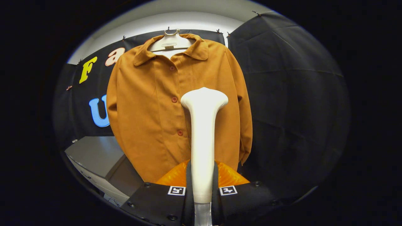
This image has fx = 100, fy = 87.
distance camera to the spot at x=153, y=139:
9.5 in.
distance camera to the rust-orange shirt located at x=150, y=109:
9.5 in.
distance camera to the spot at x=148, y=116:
9.4 in.
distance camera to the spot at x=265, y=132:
23.0 in.
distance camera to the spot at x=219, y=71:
11.0 in.
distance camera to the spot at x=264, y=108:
23.4 in.
